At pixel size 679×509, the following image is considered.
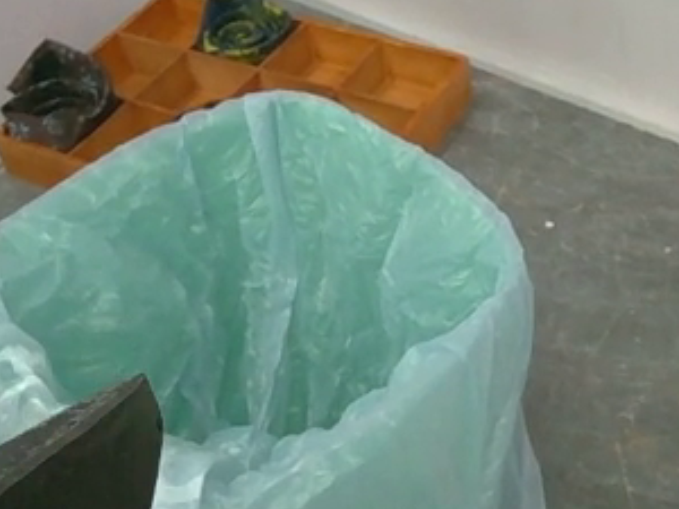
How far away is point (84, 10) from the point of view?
3.405 ft

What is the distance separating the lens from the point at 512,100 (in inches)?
35.93

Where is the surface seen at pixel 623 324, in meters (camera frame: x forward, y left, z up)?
(0.711, -0.213, -0.052)

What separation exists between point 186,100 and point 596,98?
0.390 m

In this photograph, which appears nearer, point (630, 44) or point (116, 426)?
point (116, 426)

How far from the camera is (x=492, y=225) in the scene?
42.8 cm

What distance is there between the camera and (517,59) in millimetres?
947

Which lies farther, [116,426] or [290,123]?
[290,123]

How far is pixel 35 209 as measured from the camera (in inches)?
18.77

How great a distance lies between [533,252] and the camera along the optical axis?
0.776m

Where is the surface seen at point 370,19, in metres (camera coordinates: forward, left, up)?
(1.053, -0.036, 0.250)

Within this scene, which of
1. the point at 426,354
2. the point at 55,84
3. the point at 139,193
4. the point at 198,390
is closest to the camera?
the point at 426,354

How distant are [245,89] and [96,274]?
1.543 feet

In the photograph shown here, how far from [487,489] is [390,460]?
0.064 m

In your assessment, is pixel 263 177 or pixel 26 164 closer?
pixel 263 177

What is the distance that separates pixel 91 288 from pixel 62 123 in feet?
1.426

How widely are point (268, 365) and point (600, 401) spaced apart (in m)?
0.258

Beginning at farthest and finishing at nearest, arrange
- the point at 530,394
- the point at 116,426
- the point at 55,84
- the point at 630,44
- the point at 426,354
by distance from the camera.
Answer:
the point at 55,84 > the point at 630,44 > the point at 530,394 > the point at 426,354 > the point at 116,426

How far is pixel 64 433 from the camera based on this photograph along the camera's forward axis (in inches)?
4.73

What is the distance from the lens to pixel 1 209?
0.896m

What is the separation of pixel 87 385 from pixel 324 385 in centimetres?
12.9

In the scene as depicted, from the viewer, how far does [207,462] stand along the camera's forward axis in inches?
13.80

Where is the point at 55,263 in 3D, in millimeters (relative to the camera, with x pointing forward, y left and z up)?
(467, 129, -5)
